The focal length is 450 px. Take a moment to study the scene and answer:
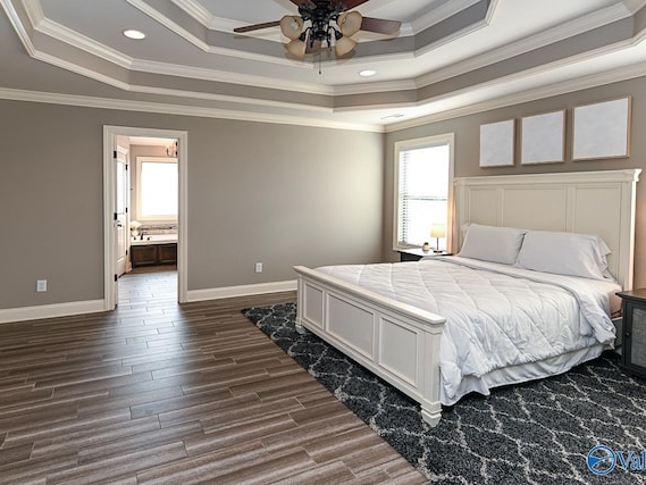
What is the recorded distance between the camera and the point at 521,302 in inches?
121

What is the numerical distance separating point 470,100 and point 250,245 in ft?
11.0

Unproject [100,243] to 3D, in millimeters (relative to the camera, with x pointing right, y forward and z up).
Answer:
(-2577, 5256, -13)

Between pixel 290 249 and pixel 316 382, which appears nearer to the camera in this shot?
pixel 316 382

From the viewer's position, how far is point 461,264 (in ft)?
14.9

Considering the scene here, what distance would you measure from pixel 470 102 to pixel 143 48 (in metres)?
3.49

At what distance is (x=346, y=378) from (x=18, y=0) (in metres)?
3.33

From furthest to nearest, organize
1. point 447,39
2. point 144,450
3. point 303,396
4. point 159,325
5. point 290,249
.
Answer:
point 290,249 → point 159,325 → point 447,39 → point 303,396 → point 144,450

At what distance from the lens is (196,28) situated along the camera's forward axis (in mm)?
3828

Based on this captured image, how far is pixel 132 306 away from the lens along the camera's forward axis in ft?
18.3

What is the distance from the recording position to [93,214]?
5207 millimetres

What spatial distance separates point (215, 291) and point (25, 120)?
2826 mm

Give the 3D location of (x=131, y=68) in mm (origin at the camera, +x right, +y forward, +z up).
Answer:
(-1899, 4486, 1722)

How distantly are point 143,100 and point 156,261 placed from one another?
4510mm

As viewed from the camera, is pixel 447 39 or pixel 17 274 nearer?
pixel 447 39

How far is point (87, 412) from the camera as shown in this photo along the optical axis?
9.36 ft

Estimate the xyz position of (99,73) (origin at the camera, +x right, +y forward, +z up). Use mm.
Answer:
(-2050, 4161, 1553)

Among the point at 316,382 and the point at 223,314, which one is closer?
the point at 316,382

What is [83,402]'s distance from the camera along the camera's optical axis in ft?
9.81

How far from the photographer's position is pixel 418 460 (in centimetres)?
229

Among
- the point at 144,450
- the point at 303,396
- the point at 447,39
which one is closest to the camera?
the point at 144,450

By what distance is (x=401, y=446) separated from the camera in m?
2.42

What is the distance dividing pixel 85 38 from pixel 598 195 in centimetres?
460
